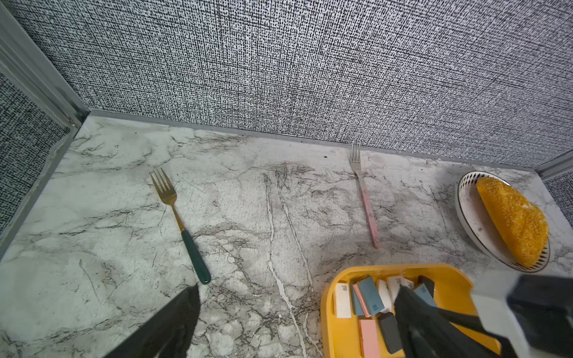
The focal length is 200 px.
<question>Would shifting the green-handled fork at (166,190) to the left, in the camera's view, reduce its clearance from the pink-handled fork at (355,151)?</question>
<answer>no</answer>
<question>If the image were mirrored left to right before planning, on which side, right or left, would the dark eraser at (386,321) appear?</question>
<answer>left</answer>
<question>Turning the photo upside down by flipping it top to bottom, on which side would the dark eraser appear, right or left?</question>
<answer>right</answer>
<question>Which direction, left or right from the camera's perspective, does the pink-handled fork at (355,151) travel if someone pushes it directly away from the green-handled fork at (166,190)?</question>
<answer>right</answer>
